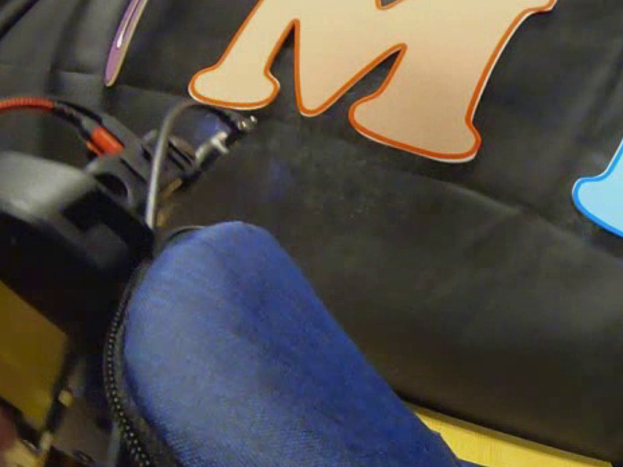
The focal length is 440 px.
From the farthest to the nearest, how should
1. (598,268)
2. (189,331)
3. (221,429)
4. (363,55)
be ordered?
(363,55), (598,268), (189,331), (221,429)

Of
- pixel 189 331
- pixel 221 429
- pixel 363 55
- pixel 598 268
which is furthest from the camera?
pixel 363 55

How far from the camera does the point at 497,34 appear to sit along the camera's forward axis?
0.432 meters

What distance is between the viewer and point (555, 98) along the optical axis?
0.424 meters

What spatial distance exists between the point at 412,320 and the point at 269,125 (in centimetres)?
32.4

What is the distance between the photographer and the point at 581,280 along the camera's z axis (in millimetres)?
419

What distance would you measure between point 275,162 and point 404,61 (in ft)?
0.647

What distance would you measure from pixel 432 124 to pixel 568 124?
156 mm

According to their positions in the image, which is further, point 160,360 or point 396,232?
point 396,232

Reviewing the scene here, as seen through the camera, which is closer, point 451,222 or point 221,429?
point 221,429

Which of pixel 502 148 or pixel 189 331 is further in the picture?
pixel 502 148

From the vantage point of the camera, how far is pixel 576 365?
1.391 ft

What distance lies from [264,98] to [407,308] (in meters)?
0.344

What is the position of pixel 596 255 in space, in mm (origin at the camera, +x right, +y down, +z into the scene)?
(320, 16, 413)

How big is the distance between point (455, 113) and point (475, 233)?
0.160 metres

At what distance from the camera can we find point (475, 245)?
1.508 ft

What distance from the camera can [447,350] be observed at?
0.480 m

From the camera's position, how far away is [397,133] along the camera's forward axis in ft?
1.564

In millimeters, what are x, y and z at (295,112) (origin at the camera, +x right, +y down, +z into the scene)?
(-31, -165, 510)

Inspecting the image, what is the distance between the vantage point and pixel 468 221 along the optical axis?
46.0 centimetres

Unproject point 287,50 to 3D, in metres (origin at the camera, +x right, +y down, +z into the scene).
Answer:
(-0.056, -0.259, 0.503)

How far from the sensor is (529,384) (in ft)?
1.469

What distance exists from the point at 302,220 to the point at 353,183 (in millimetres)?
77
